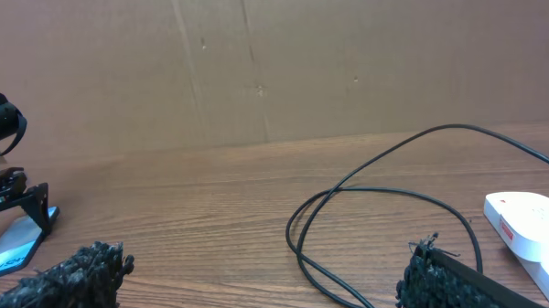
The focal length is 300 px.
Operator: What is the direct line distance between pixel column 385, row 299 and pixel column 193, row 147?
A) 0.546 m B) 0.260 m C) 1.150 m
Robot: A
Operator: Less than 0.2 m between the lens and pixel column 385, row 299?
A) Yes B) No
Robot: B
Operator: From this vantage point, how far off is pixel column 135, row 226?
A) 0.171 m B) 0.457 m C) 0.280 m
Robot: B
